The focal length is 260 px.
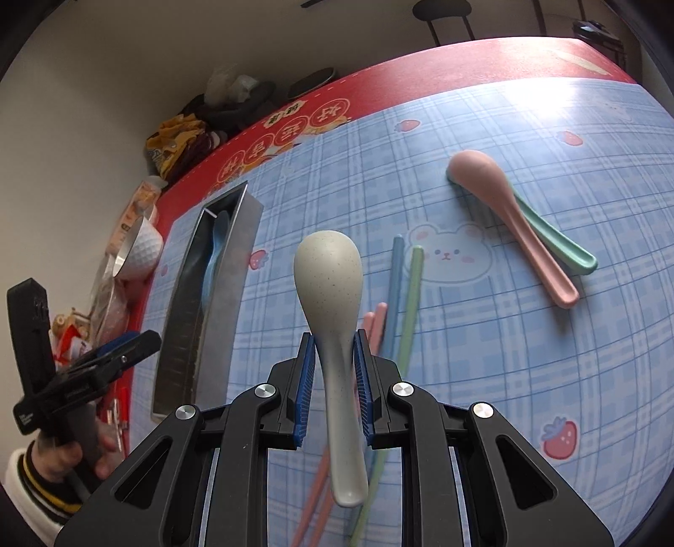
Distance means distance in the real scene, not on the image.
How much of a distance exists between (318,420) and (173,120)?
1112 millimetres

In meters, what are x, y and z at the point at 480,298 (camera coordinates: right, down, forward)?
(0.093, 0.012, 0.145)

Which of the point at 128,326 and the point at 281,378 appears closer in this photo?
the point at 281,378

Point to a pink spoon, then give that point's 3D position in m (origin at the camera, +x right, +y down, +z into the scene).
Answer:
(506, 210), at (0.117, -0.047, 0.143)

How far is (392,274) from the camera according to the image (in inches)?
7.08

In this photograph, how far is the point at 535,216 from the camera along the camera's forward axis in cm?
13.6

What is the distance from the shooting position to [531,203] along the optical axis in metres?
0.15

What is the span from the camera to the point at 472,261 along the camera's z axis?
0.16 metres

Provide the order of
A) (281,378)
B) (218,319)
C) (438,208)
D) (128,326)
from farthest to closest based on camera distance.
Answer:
(128,326) > (218,319) > (438,208) > (281,378)

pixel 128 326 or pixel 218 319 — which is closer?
pixel 218 319

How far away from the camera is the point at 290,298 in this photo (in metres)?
0.22

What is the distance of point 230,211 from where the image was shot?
1.047 feet

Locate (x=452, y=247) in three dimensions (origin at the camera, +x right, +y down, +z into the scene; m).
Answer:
(0.085, -0.023, 0.169)

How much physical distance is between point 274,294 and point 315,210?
94mm

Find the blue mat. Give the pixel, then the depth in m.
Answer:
[527,357], 0.116 m

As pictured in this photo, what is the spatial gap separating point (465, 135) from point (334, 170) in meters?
0.15

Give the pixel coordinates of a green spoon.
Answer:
[564,248]

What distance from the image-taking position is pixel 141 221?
1.485 ft

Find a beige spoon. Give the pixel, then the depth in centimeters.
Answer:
[331,286], 12.1 centimeters

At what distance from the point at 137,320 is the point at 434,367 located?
52.7 centimetres

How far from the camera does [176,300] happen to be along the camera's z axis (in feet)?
0.87
